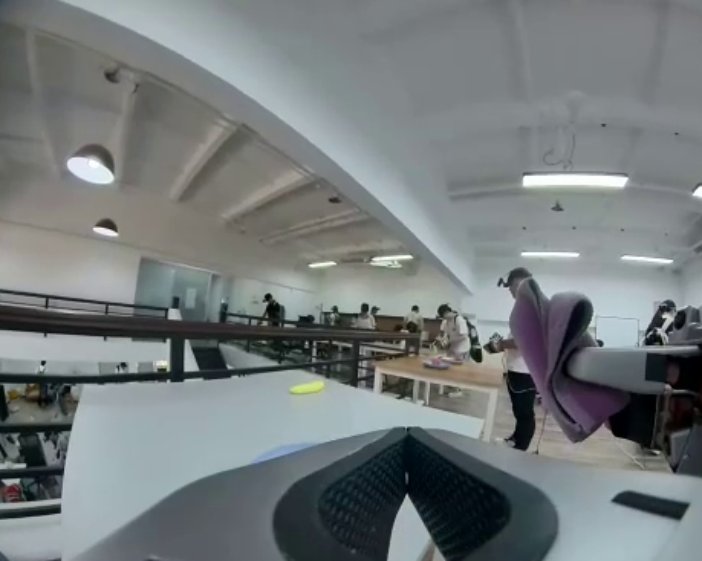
[INFO] camera range to pixel column 306, row 399: 0.82 m
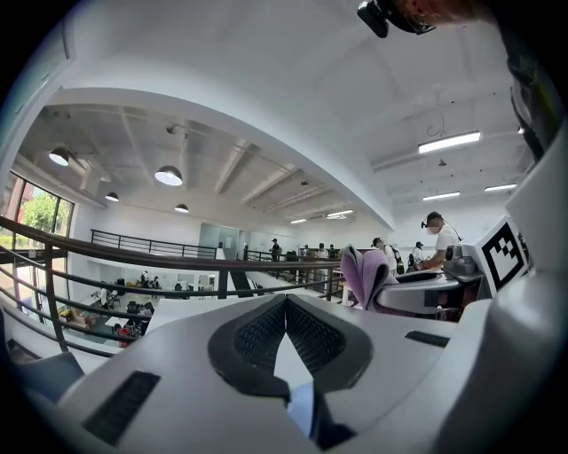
[INFO] camera range to pixel column 222, row 182: 5.01 m
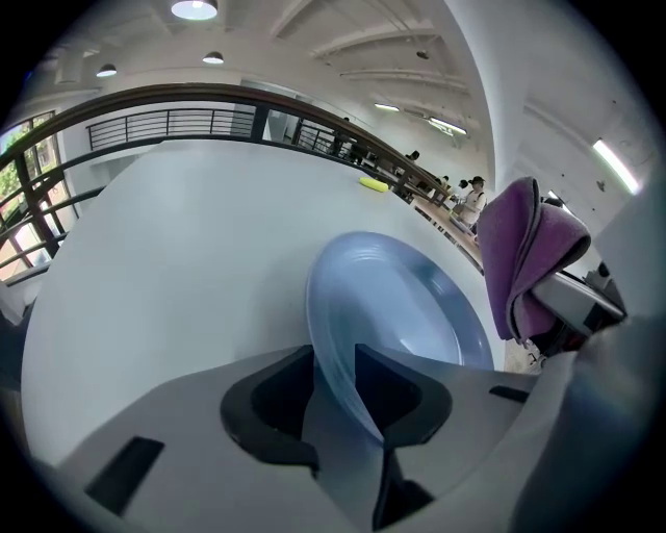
[INFO] camera range to pixel column 452, row 162: 3.87 m
